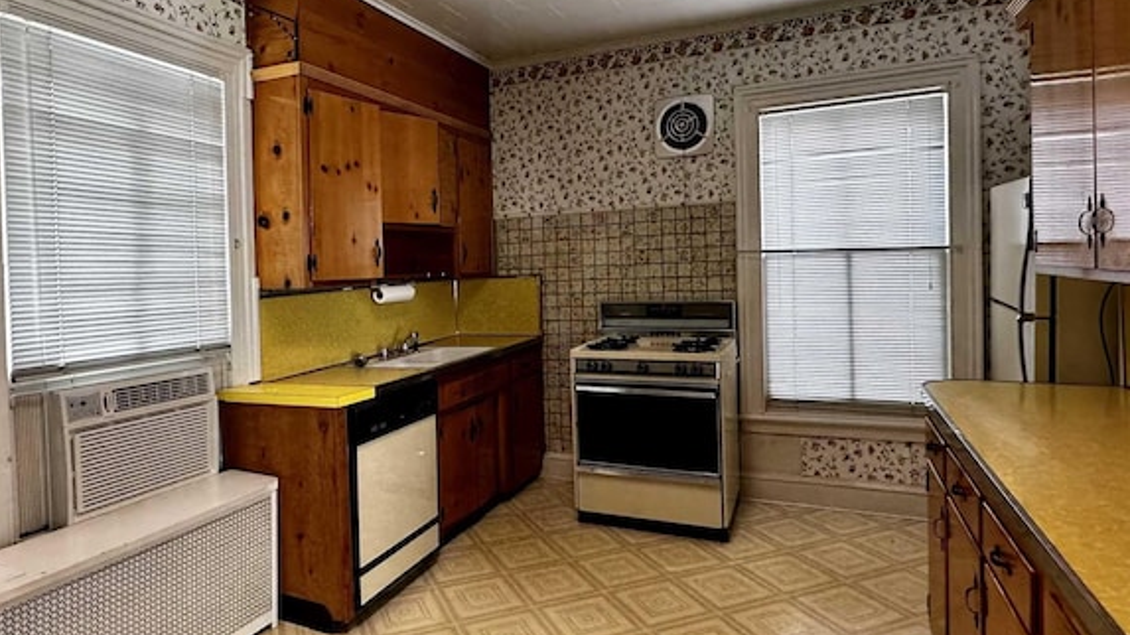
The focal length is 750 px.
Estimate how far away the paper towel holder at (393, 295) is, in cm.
376.6
